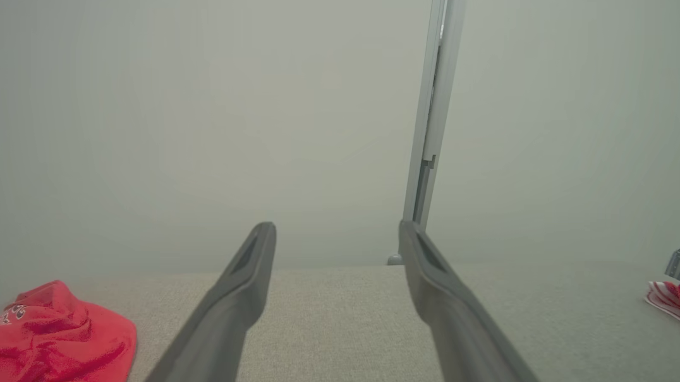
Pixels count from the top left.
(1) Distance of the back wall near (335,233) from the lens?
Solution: The distance from the camera to the back wall near (335,233) is 0.739 m.
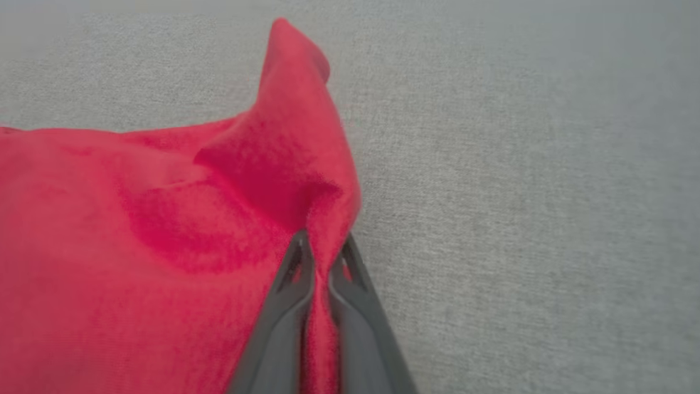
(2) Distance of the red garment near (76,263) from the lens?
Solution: The distance from the camera to the red garment near (76,263) is 0.109 m.
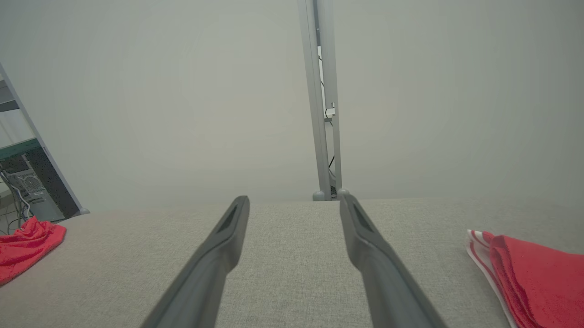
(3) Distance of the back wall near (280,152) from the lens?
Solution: The distance from the camera to the back wall near (280,152) is 0.667 m.
